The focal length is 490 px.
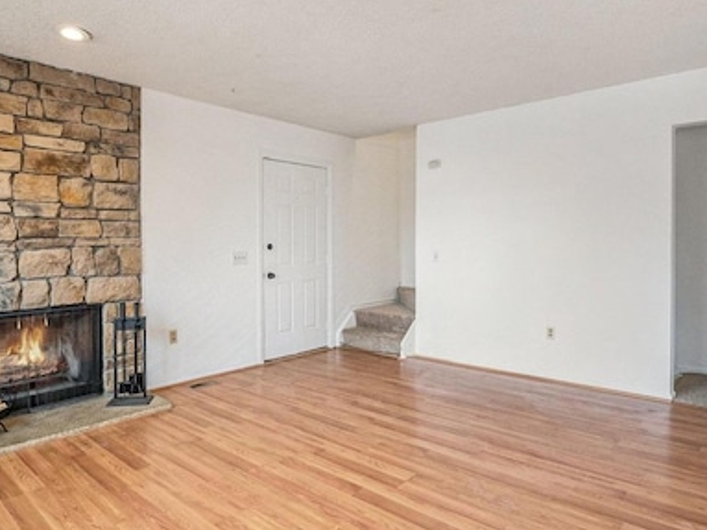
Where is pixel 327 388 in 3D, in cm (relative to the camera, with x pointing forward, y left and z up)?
(419, 23, -108)

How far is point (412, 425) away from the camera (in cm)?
333

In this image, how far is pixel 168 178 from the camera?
4.22 metres

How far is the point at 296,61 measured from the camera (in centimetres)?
348

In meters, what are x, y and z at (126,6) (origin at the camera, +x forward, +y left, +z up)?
(2.65, 1.25, 1.41)

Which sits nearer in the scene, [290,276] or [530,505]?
[530,505]

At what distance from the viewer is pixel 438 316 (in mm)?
5207

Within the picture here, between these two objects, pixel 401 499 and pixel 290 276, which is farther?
pixel 290 276

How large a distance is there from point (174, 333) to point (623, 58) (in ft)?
13.5

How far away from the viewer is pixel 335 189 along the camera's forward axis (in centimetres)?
579

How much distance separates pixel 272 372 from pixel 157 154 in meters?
2.27

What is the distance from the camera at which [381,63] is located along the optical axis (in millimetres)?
3545

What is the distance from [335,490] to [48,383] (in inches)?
98.7

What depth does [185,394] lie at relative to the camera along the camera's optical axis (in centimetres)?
400

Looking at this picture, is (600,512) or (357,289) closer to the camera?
(600,512)

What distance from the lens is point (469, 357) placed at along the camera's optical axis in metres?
4.97

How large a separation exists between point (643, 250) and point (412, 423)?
7.79 ft

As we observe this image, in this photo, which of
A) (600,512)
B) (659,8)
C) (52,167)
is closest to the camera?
(600,512)

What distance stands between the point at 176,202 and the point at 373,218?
9.28 ft

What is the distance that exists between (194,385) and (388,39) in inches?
126

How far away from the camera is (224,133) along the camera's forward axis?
463cm

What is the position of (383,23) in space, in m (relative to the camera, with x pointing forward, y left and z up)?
(2.89, -0.17, 1.42)

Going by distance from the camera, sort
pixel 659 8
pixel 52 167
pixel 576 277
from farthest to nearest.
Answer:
pixel 576 277, pixel 52 167, pixel 659 8
